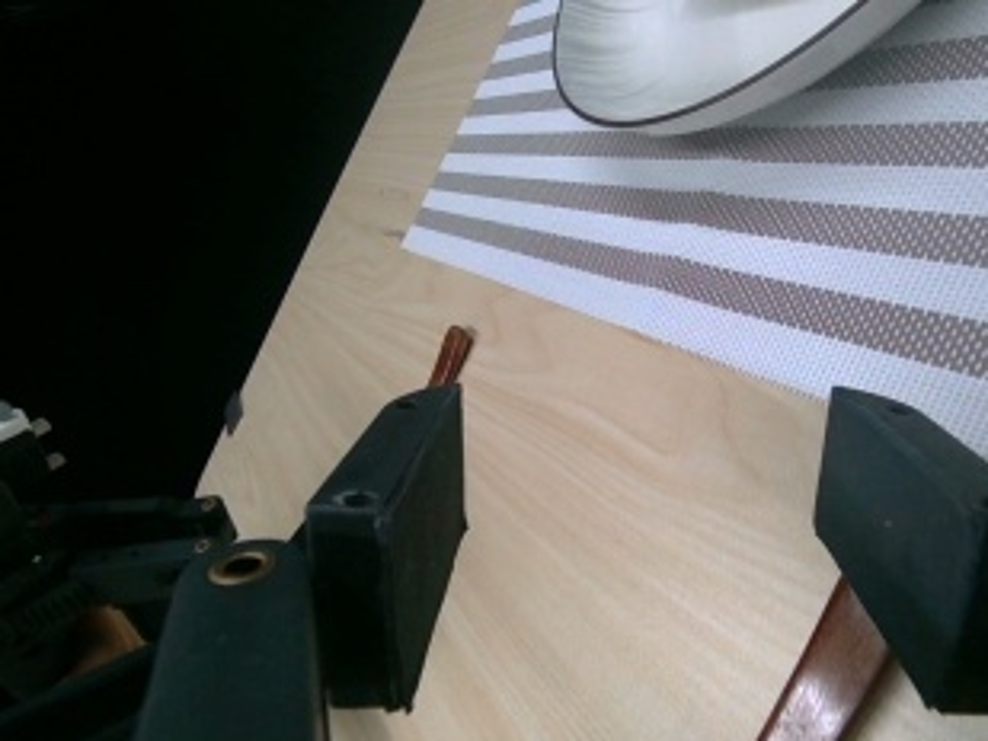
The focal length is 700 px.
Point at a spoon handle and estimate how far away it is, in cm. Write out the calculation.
Pixel: (826, 685)
Opposite edges: (794, 672), (862, 707)
Apparent size = sqrt((862 - 794)^2 + (707 - 672)^2) = 76 px
True size: about 1.4 cm
Distance from the camera = focal length * true size / apparent size = 700 * 1.4 / 76 = 12.9 cm
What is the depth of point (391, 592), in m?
0.07
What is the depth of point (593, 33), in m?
0.26
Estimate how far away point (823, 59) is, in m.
0.17
